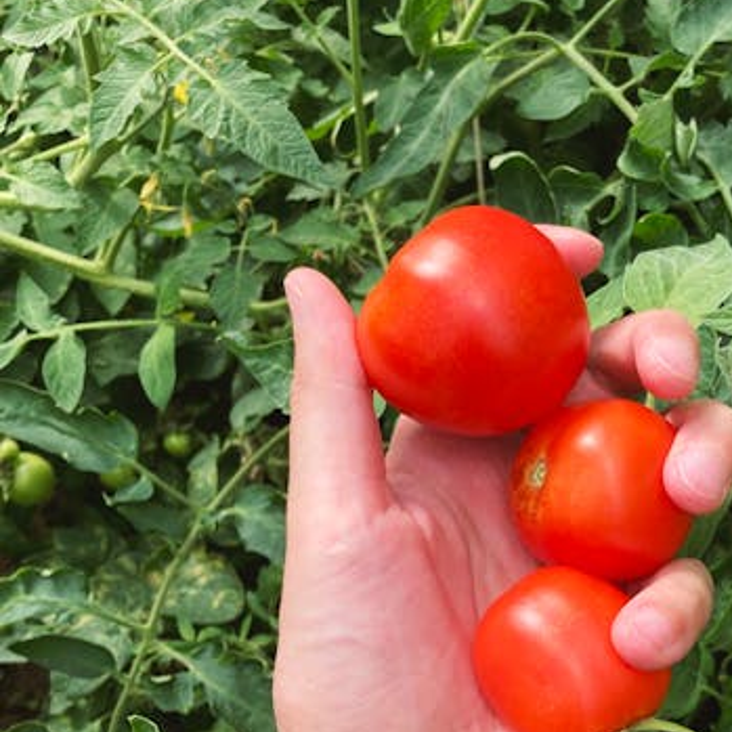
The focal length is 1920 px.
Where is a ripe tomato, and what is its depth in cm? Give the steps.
Location: (475, 324)
Endpoints: (378, 391), (563, 263)
Span in the image = √((563 − 378)² + (391 − 263)²) = 225 px
Real span ≈ 5.4 cm
Distance = focal length × real span ÷ span in the image = 1920 × 5.4 ÷ 225 = 46.1 cm
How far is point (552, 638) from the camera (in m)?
0.446
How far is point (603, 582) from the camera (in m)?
0.468
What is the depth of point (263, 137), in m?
0.498
